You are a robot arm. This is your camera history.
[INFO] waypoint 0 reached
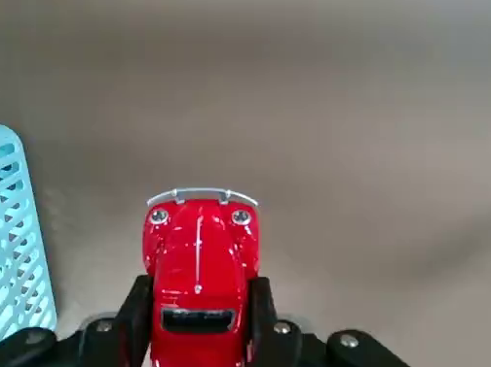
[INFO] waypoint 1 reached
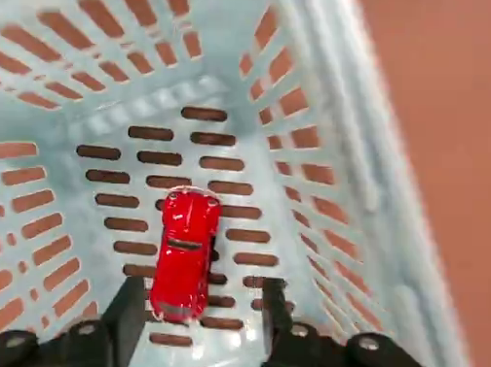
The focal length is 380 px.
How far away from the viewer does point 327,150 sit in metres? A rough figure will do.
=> Approximately 0.17 m.
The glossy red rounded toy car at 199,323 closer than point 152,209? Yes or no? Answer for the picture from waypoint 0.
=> Yes.
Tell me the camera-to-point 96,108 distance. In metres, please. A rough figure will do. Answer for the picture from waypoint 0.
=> Approximately 0.38 m.
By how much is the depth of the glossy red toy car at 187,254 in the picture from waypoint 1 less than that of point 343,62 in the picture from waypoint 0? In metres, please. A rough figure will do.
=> 0.11 m.
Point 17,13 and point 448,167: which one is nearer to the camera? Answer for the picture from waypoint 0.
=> Point 17,13.
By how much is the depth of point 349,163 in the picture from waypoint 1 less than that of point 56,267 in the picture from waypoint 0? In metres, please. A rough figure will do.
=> 0.27 m.
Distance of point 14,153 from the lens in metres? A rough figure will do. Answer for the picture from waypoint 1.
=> Approximately 0.26 m.
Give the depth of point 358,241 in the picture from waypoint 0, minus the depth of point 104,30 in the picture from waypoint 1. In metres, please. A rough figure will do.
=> 0.25 m.
